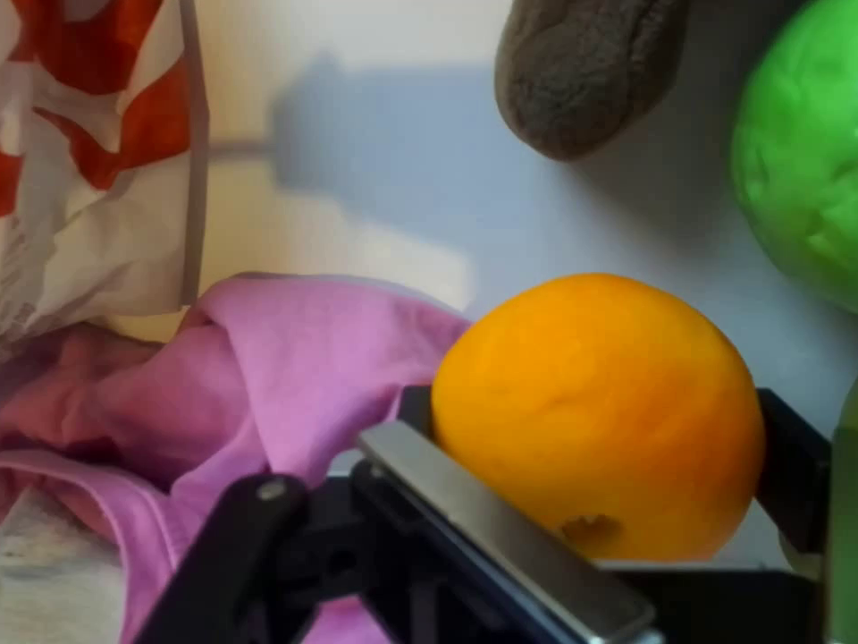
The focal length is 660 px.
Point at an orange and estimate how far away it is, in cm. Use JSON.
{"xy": [601, 385], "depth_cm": 12.1}
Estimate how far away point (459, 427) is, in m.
0.13
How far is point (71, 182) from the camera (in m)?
0.18
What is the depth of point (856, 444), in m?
0.12
